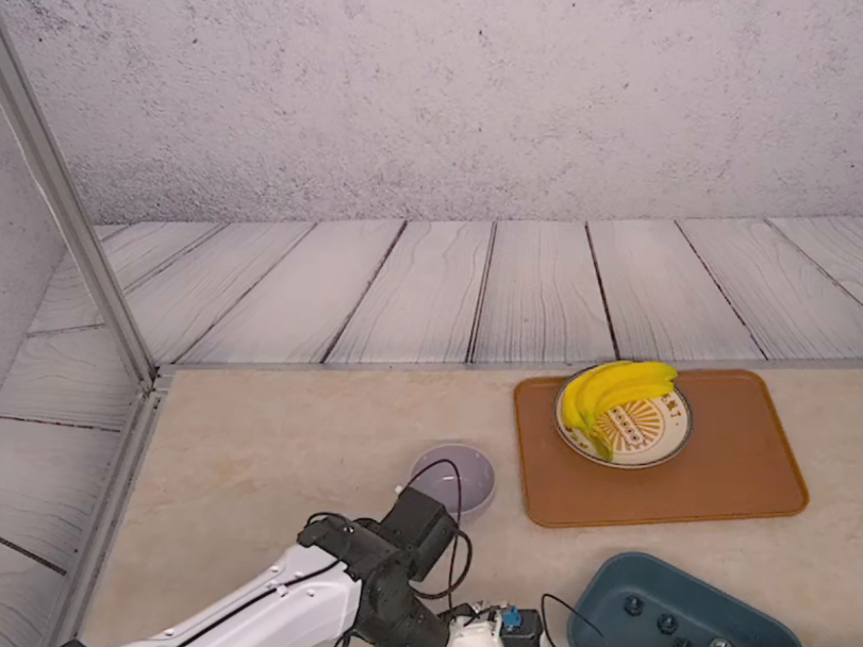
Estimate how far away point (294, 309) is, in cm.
119.2
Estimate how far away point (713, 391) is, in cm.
119.3
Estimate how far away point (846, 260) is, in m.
1.132
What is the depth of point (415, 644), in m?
0.697
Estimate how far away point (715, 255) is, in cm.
112.2
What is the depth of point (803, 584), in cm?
99.8
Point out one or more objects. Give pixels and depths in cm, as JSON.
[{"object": "patterned plate", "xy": [629, 416], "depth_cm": 115.9}, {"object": "brown rectangular mat", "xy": [737, 457], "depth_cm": 110.0}, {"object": "yellow banana bunch", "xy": [588, 393], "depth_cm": 111.6}]
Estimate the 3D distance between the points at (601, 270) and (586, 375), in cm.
14.9
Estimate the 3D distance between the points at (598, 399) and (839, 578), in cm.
38.1
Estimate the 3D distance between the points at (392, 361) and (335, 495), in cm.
27.3
